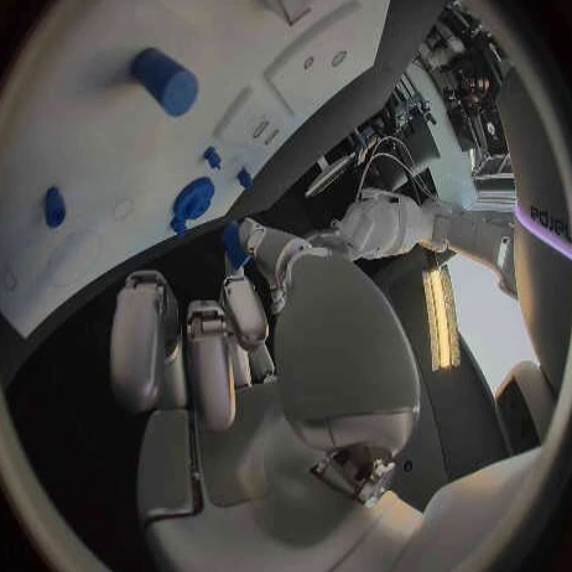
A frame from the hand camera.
**How far is the surface at column 225, row 188 from where the picture was taken (m)?**
0.256

**Not the pixel distance, the real one: how far is the surface at column 140, row 178 from the surface at column 225, row 188 (m)?**
0.171

**Next, the distance between the surface at column 355, row 155 and the surface at column 207, row 202. Use m.**
1.564

**Where along the depth axis is the surface at column 222, row 172, counting from the camera (m)?**
0.203

**From the camera's point of view, which is nearer: the surface at column 140, row 178 or the surface at column 206, row 176?**
surface at column 140, row 178

**How far from the surface at column 206, row 176 is the surface at column 222, row 172 (m)?**
0.030

**Determine whether the surface at column 355, row 155 is positioned at a distance of less than 0.65 m from the camera. True or false?**
false

